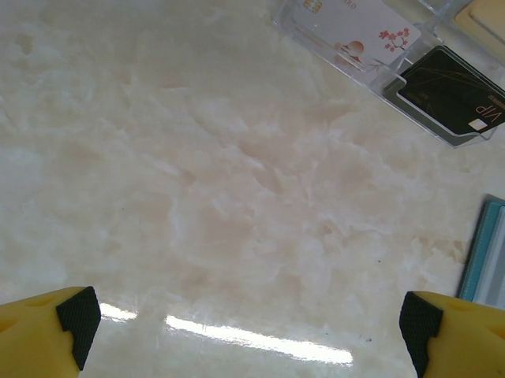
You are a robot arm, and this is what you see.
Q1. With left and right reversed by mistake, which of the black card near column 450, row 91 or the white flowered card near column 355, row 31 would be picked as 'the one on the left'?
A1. The black card

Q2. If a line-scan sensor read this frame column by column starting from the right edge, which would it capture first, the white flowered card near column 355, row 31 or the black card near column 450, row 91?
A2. The black card

